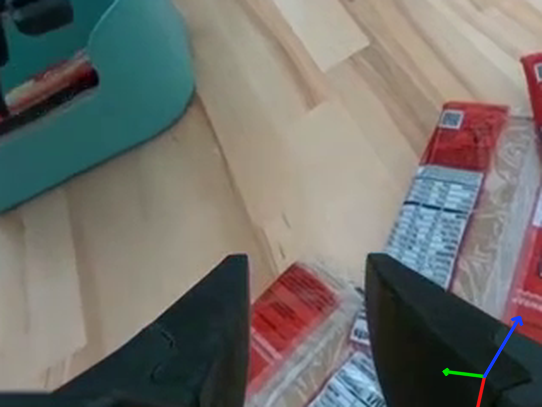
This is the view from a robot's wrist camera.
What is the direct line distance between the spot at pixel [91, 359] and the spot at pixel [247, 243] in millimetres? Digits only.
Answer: 130
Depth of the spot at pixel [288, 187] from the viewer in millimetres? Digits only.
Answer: 373
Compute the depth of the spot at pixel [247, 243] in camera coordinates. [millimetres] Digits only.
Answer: 363
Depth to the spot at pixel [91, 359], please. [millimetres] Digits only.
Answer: 369
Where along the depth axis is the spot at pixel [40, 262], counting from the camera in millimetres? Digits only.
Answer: 435
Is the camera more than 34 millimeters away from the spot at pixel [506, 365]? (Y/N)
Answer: Y.
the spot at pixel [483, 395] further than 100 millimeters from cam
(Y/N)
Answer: N.
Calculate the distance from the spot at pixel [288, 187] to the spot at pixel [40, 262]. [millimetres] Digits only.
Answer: 211
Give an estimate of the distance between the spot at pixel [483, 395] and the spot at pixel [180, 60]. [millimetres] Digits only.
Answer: 408
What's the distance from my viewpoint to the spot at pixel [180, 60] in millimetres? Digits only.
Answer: 436
